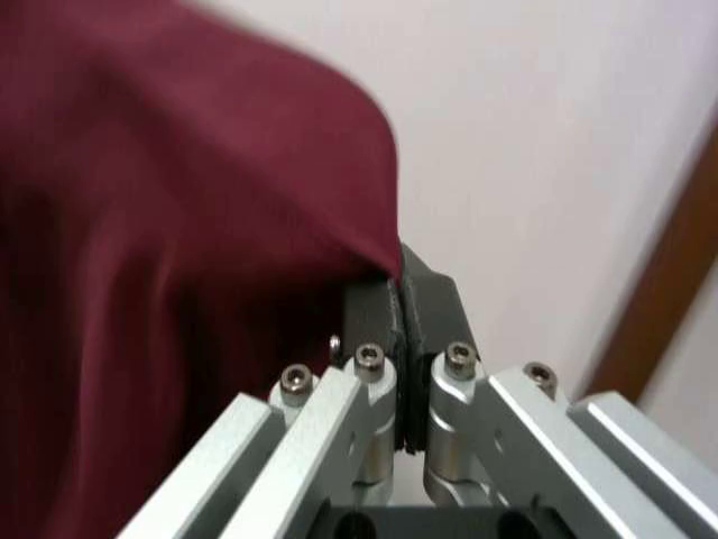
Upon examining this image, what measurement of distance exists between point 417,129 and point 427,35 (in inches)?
3.31

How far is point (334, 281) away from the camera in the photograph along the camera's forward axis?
0.12m

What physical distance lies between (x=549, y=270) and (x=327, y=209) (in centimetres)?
43.6

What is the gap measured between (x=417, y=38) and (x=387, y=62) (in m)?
0.04

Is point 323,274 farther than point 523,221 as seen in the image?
No

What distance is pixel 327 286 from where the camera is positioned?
123 millimetres

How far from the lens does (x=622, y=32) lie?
395 mm

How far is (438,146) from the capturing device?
469 mm

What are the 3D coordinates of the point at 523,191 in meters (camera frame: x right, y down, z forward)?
(0.210, -0.076, 0.453)

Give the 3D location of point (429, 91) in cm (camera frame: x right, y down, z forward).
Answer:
(9.2, -17.0, 45.5)

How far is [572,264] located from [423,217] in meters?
0.20

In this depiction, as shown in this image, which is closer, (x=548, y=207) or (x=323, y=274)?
(x=323, y=274)

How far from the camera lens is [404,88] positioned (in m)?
0.46

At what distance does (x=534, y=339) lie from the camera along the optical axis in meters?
0.49

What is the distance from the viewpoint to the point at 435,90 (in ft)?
1.49

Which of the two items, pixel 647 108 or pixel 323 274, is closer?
pixel 323 274

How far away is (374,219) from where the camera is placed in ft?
0.41

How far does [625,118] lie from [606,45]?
66mm

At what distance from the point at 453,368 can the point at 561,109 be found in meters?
0.43

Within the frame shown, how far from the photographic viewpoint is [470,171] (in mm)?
464

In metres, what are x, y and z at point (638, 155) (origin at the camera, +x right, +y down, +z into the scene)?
(0.332, -0.102, 0.419)
